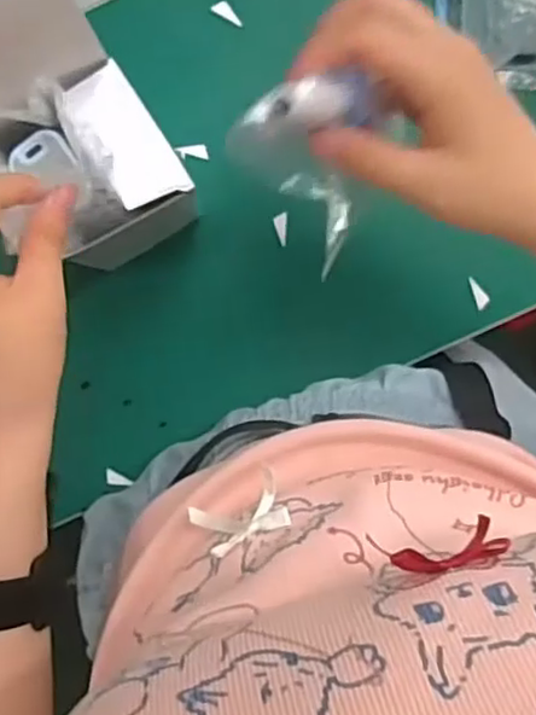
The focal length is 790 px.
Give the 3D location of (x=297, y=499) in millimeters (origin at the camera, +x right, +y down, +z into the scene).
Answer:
(11, 57, 319)

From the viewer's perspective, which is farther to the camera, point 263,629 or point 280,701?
point 263,629

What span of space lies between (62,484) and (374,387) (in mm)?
223

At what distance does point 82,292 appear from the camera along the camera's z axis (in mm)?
524

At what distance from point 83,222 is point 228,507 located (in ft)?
0.517

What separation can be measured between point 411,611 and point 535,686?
0.035 meters

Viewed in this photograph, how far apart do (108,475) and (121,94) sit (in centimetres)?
26.9

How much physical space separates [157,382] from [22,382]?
0.707 ft

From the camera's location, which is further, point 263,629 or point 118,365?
point 118,365

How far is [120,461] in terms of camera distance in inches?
20.94

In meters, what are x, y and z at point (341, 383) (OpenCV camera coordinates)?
(0.041, 0.015, 0.460)

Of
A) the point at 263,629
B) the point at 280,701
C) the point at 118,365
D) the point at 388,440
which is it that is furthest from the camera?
the point at 118,365

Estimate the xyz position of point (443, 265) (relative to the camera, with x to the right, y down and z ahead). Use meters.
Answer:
(0.115, -0.061, 0.533)

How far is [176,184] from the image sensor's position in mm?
360

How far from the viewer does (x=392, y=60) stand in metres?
0.292

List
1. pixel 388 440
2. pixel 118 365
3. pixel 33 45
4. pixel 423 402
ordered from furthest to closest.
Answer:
pixel 118 365, pixel 423 402, pixel 388 440, pixel 33 45

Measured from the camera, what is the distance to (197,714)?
199 millimetres

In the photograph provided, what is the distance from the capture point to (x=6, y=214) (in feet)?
1.068

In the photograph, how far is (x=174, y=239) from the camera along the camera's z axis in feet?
1.733

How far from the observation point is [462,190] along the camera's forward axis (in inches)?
11.94

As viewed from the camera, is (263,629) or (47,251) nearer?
(263,629)

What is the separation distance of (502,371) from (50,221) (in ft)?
0.941

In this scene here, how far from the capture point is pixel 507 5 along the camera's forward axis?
462 millimetres
